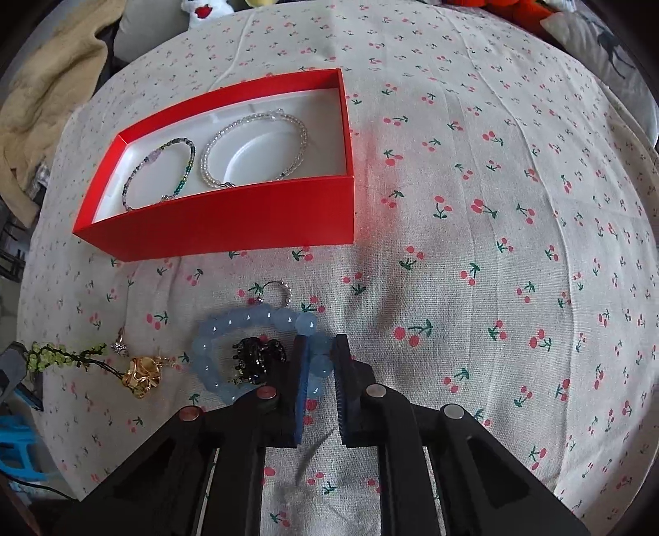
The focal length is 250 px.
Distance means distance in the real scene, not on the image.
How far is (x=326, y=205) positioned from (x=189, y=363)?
0.379 ft

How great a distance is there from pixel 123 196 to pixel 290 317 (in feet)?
0.465

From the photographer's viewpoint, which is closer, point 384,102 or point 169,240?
point 169,240

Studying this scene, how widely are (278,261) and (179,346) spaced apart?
8.0 cm

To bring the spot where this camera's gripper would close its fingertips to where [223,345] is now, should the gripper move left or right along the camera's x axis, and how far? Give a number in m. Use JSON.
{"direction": "left", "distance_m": 0.056}

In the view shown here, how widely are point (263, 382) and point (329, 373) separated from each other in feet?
0.109

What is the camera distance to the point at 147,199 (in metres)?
0.125

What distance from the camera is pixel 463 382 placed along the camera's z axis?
0.333ft

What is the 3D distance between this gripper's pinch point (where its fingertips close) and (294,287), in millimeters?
36

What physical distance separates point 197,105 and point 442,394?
226mm

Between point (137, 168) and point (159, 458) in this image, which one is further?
point (137, 168)

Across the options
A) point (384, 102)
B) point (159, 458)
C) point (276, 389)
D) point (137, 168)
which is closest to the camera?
point (159, 458)

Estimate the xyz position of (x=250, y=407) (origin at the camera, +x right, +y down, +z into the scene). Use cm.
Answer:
(-2.3, 4.1, 7.1)

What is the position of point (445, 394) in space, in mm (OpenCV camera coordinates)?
(58, 55, 102)

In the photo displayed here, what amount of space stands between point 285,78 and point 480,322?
6.95 inches

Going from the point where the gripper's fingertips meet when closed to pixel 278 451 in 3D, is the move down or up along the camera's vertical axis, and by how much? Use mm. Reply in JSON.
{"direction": "down", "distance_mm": 49}

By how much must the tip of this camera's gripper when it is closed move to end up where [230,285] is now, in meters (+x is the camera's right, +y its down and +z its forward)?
(-0.054, -0.033, 0.009)

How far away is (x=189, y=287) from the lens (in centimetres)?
14.2

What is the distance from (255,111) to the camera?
5.17 inches

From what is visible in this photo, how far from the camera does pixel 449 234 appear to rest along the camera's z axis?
125 millimetres

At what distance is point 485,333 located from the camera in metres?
0.106

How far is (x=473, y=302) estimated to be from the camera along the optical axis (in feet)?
0.368

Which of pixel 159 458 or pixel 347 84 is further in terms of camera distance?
pixel 347 84

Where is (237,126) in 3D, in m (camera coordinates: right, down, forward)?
(-0.054, -0.095, 0.132)

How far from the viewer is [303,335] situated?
0.381ft

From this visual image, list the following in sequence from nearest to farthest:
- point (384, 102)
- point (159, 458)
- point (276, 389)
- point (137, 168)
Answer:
point (159, 458) → point (276, 389) → point (137, 168) → point (384, 102)

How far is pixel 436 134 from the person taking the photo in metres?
0.150
